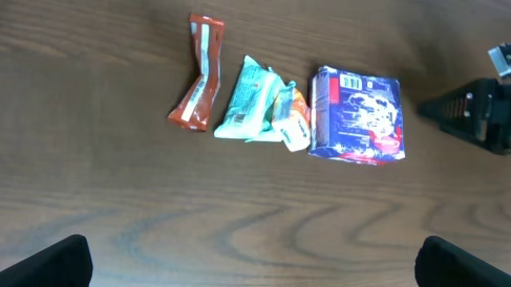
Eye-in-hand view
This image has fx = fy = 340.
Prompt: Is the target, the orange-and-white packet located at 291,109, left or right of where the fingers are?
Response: right

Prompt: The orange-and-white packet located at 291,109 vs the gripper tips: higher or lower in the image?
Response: higher

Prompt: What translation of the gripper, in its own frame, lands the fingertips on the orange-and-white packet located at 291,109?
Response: 0.047 m to the right, then 0.088 m down, then 0.329 m forward

